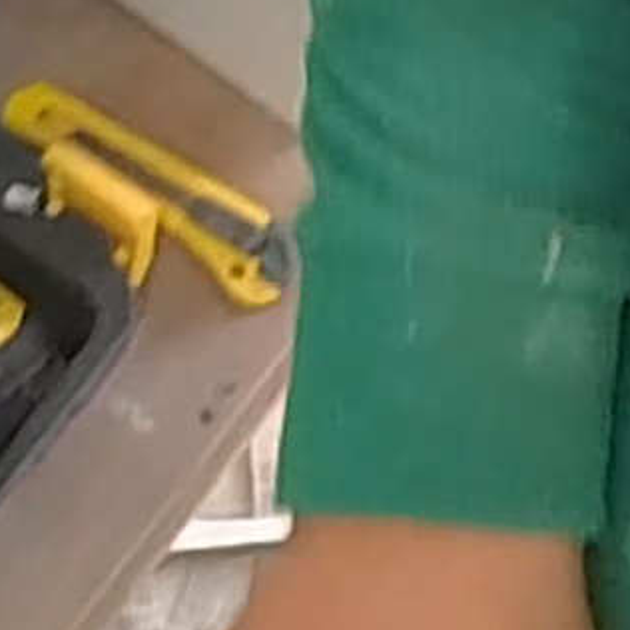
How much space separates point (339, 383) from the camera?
11.40 inches

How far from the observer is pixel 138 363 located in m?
0.643

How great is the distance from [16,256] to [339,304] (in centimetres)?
33.9

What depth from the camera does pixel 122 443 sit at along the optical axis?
0.635m

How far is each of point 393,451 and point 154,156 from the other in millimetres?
405

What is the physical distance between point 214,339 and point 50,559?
0.114 metres

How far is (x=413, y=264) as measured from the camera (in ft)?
0.914

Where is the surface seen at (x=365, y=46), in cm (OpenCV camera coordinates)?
(1.0, -5.2, 29.1)

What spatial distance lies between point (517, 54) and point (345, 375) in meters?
0.068

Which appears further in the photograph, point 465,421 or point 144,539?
point 144,539

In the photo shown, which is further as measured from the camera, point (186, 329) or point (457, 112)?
point (186, 329)

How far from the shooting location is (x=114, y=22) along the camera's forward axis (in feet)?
2.277

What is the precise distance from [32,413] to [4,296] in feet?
0.161

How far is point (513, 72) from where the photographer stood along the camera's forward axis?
0.921 ft

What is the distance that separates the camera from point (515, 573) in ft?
0.929

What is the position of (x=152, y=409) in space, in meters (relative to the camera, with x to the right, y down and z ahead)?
(-0.069, 0.040, 0.639)

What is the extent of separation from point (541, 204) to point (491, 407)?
0.038 meters

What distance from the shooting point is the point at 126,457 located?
633mm

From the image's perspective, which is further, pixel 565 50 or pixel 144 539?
pixel 144 539

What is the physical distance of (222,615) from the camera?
1.172m

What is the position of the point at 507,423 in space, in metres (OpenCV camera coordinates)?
(0.035, 0.020, 0.280)
